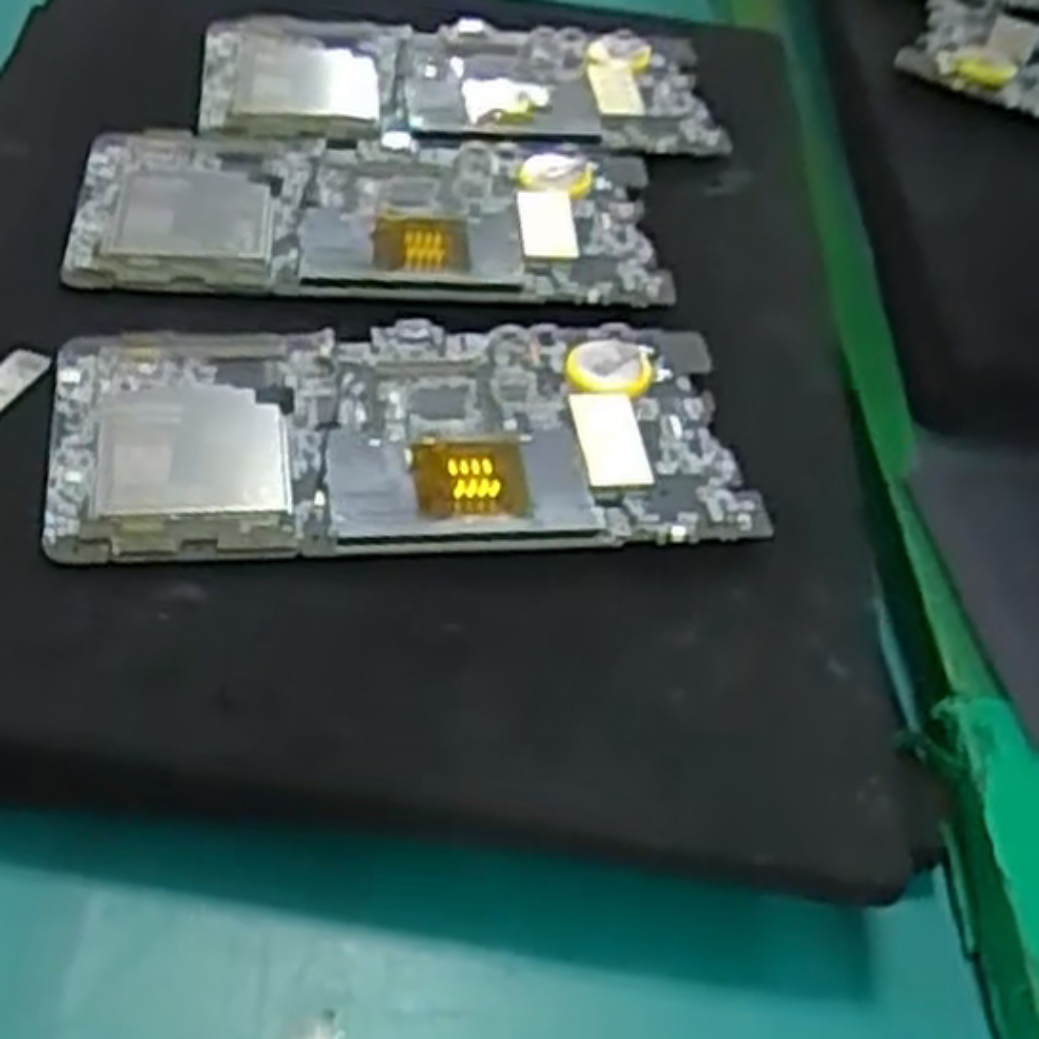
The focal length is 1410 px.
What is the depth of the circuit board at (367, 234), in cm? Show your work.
Edges: (71, 218), (652, 241)
Actual size ≈ 15.6 cm
Apparent size = √((652 - 71)² + (241 - 218)²) = 581 px
Distance from the camera = focal length · actual size / apparent size = 1410 · 15.6 / 581 = 37.9 cm
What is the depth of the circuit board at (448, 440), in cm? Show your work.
Edges: (40, 520), (762, 496)
Actual size ≈ 16.6 cm
Apparent size = √((762 - 40)² + (520 - 496)²) = 722 px
Distance from the camera = focal length · actual size / apparent size = 1410 · 16.6 / 722 = 32.4 cm
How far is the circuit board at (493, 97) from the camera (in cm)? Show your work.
Edges: (203, 67), (701, 94)
Actual size ≈ 15.4 cm
Apparent size = √((701 - 203)² + (94 - 67)²) = 499 px
Distance from the camera = focal length · actual size / apparent size = 1410 · 15.4 / 499 = 43.5 cm
